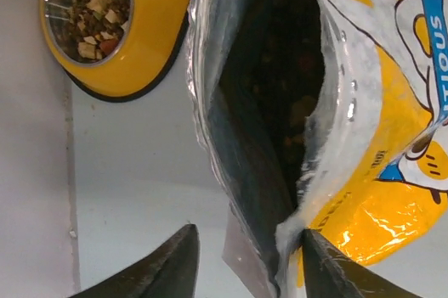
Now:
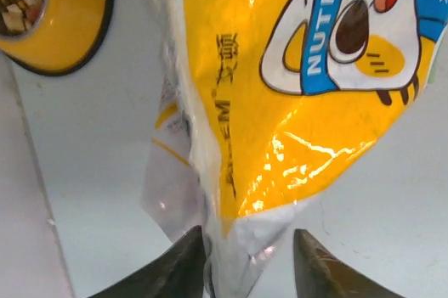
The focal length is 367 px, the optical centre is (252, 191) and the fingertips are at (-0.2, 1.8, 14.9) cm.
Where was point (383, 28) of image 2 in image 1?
[441, 137]
